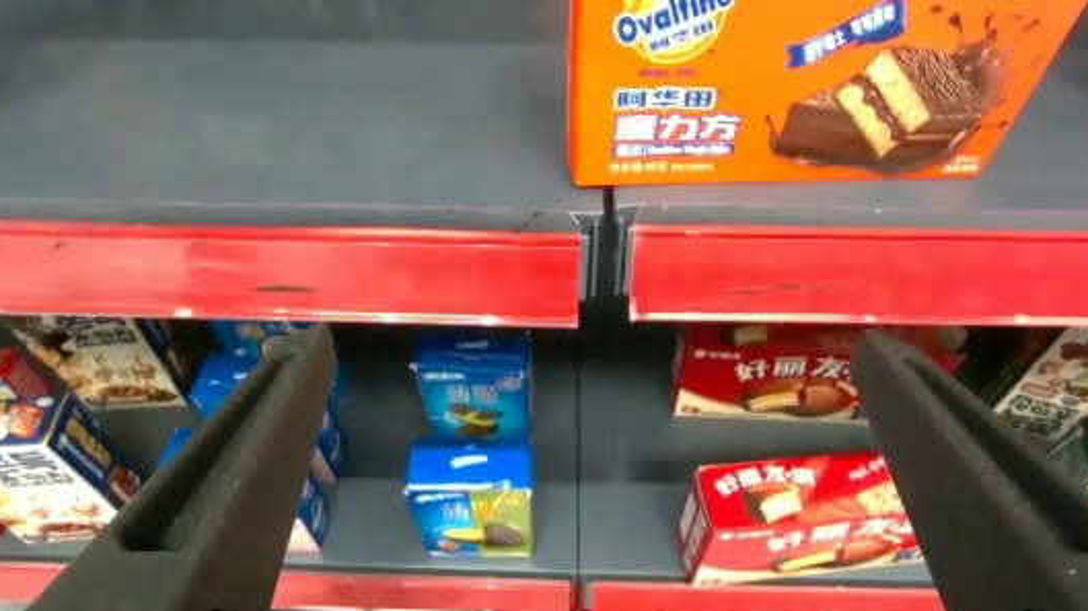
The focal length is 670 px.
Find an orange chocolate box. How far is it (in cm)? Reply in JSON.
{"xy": [823, 83], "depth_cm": 24.7}
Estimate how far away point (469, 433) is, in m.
0.655
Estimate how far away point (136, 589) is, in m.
0.070
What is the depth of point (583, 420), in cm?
71.2
